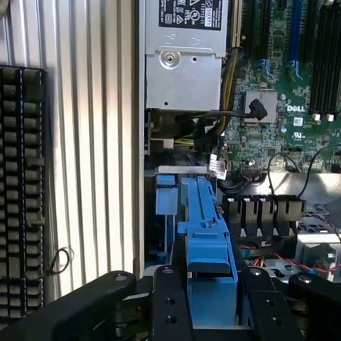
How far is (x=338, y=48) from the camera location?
0.37m

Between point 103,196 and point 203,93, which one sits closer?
point 203,93

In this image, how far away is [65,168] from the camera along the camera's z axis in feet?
1.36

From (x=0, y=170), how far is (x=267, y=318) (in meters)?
0.39

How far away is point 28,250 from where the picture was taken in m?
0.39

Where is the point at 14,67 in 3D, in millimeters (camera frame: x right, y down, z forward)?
(-199, -131, 364)

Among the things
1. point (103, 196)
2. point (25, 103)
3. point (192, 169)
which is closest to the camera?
point (192, 169)

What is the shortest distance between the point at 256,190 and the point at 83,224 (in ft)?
0.89

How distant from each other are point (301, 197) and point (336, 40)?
22.9 cm

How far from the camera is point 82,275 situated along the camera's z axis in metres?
0.45

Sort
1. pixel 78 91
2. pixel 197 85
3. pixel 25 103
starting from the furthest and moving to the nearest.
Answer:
1. pixel 78 91
2. pixel 25 103
3. pixel 197 85

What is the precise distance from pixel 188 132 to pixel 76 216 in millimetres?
213

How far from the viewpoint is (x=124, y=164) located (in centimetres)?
41.9

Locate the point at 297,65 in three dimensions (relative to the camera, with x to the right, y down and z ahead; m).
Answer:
(0.169, -0.141, 0.364)

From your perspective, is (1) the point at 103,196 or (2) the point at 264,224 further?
(1) the point at 103,196

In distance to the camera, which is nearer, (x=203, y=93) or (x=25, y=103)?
(x=203, y=93)

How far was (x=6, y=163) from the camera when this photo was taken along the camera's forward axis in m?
0.37

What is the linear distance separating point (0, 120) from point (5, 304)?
266mm

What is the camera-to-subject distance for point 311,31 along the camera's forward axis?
367 millimetres

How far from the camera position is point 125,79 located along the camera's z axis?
395 mm

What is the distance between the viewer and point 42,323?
77mm

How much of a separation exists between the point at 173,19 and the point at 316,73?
0.834ft

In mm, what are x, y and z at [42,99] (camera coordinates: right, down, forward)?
(-168, -93, 374)
